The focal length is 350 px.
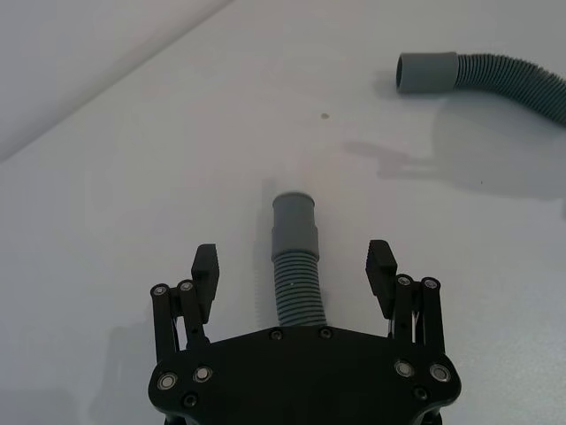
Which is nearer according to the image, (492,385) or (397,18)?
(492,385)

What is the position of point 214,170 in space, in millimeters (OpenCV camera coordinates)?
(-49, -31, 251)

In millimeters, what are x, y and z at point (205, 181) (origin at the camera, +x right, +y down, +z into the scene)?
(-54, -23, 246)

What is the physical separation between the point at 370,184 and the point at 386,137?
0.045 m

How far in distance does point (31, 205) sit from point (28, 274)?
0.054 metres

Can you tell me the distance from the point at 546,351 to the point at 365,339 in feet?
0.452

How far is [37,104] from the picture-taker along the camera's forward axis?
274 mm

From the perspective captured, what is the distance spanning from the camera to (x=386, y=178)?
0.239 meters

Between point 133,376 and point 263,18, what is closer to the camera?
point 133,376

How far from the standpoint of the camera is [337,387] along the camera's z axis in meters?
0.089

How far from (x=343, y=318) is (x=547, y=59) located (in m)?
0.283

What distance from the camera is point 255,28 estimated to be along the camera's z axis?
33.4 centimetres

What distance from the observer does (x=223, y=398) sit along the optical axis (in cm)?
8.7

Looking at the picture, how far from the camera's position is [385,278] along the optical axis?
0.488ft

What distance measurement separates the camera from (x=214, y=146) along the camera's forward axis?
0.263m

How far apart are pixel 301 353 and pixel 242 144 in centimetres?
19.0

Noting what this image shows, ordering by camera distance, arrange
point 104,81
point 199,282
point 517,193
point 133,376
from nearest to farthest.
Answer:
point 199,282 → point 133,376 → point 517,193 → point 104,81

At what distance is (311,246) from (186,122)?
0.521ft

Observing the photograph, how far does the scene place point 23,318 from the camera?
0.663ft

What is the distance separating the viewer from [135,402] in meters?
0.175

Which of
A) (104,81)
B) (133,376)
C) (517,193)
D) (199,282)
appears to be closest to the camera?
(199,282)

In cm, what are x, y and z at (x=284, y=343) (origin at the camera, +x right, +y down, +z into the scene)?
(0.1, 3.8, 10.2)

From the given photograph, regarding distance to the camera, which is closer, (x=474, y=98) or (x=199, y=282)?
(x=199, y=282)
